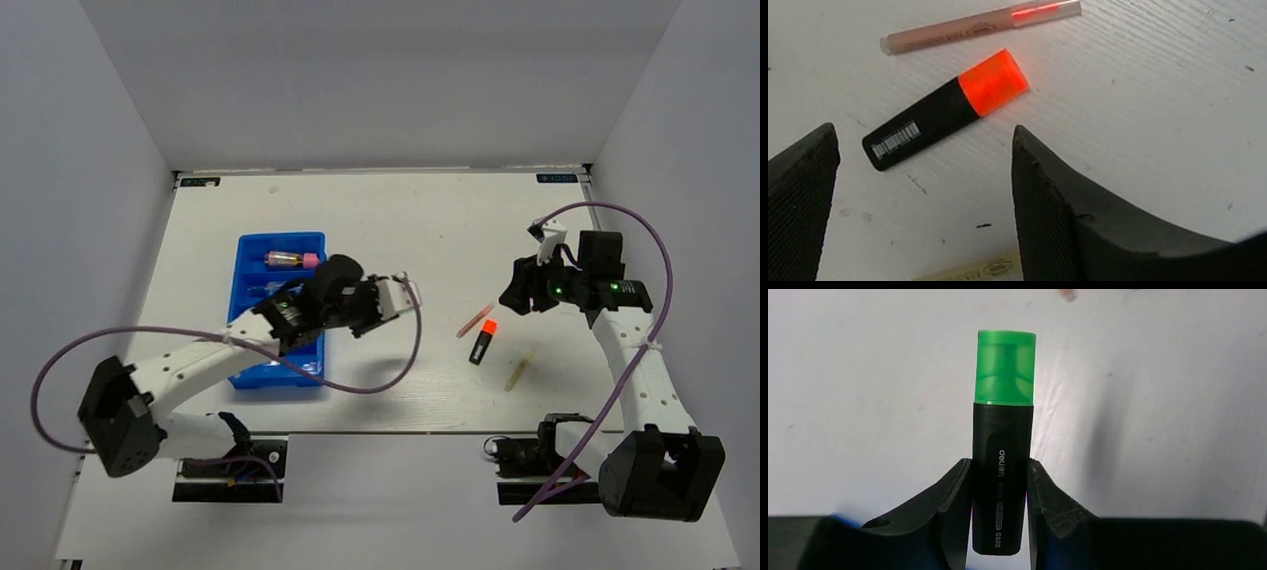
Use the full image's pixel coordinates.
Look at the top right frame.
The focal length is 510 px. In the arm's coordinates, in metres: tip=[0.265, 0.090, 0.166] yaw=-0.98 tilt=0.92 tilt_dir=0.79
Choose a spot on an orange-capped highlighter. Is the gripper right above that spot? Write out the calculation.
Orange-capped highlighter: at (948, 109)
Going straight down, the gripper lands at: (998, 110)
Gap right in the picture ≈ -0.027 m
Gap up in the picture ≈ 0.000 m
Picture right, in the arm's axes = (cos(yaw), sin(yaw)) = (cos(-0.98), sin(-0.98)) = (0.557, -0.830)
Picture up, in the arm's axes = (-sin(yaw), cos(yaw)) = (0.830, 0.557)
Move = gap right × picture right + gap up × picture up = -0.027 × (0.557, -0.830) + 0.000 × (0.830, 0.557) = (-0.015, 0.022) m
New position = tip + move = (0.265, 0.090) + (-0.015, 0.022) = (0.250, 0.112) m
Distance to move = √((-0.015)² + 0.022²) = 0.027 m
Lined up (within 0.02 m)? 0.027 ≥ 0.02, so no
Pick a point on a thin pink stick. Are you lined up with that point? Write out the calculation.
Thin pink stick: at (977, 24)
Going straight down, the gripper lands at: (998, 110)
Gap right in the picture ≈ -0.012 m
Gap up in the picture ≈ 0.049 m
Picture right, in the arm's axes = (cos(yaw), sin(yaw)) = (cos(-0.98), sin(-0.98)) = (0.557, -0.830)
Picture up, in the arm's axes = (-sin(yaw), cos(yaw)) = (0.830, 0.557)
Move = gap right × picture right + gap up × picture up = -0.012 × (0.557, -0.830) + 0.049 × (0.830, 0.557) = (0.034, 0.037) m
New position = tip + move = (0.265, 0.090) + (0.034, 0.037) = (0.299, 0.127) m
Distance to move = √(0.034² + 0.037²) = 0.050 m
Lined up (within 0.02 m)? 0.050 ≥ 0.02, so no
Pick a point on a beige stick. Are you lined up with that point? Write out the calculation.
Beige stick: at (963, 275)
Going straight down, the gripper lands at: (998, 110)
Gap right in the picture ≈ -0.022 m
Gap up in the picture ≈ -0.099 m
Picture right, in the arm's axes = (cos(yaw), sin(yaw)) = (cos(-0.98), sin(-0.98)) = (0.557, -0.830)
Picture up, in the arm's axes = (-sin(yaw), cos(yaw)) = (0.830, 0.557)
Move = gap right × picture right + gap up × picture up = -0.022 × (0.557, -0.830) + (-0.099) × (0.830, 0.557) = (-0.094, -0.037) m
New position = tip + move = (0.265, 0.090) + (-0.094, -0.037) = (0.171, 0.053) m
Distance to move = √((-0.094)² + (-0.037)²) = 0.101 m
Lined up (within 0.02 m)? 0.101 ≥ 0.02, so no
